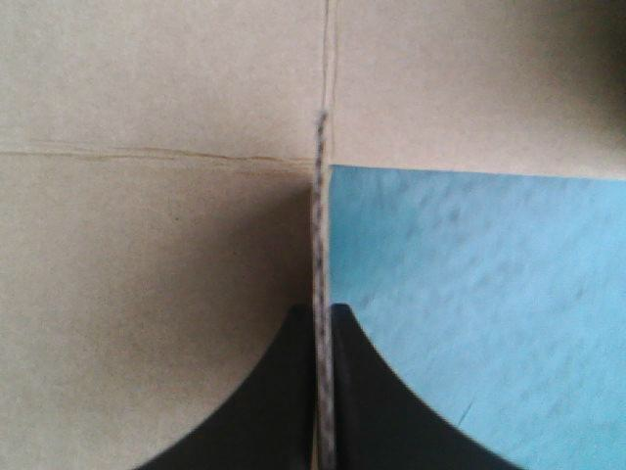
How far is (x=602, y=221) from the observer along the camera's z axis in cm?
16.9

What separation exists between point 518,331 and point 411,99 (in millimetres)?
92

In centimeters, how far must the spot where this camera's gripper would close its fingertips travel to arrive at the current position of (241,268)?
4.6

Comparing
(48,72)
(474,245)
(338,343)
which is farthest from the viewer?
(474,245)

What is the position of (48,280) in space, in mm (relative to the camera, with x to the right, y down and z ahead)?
(-84, 22, 155)

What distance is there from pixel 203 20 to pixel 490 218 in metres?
0.112

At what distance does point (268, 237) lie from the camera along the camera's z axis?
158 mm

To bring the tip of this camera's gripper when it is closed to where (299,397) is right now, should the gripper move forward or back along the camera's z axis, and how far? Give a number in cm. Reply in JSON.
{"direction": "back", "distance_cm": 4.3}

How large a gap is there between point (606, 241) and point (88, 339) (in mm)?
179

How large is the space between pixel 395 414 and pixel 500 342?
0.383ft

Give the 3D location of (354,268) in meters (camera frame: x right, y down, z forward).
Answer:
(0.014, 0.019, 0.163)

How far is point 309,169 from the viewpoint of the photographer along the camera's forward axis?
0.510 ft

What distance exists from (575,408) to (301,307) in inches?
5.16

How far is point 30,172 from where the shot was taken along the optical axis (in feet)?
0.490

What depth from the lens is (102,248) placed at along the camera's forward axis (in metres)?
0.155

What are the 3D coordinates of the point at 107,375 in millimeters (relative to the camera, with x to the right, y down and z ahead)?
(-68, 54, 162)

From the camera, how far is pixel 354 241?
6.33 inches

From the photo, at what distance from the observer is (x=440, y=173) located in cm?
16.0

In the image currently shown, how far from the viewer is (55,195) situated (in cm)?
15.1

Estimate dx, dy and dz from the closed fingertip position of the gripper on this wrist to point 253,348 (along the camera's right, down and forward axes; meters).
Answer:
(-0.021, 0.014, 0.041)

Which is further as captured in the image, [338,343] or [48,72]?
[48,72]

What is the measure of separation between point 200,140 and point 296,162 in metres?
0.031

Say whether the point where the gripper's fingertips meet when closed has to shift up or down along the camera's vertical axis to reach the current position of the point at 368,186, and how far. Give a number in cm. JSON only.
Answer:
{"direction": "up", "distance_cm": 4.1}

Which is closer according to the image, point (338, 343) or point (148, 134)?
point (338, 343)

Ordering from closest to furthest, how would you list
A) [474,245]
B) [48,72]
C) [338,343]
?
1. [338,343]
2. [48,72]
3. [474,245]

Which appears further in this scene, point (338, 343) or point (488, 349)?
point (488, 349)

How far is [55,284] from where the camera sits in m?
0.156
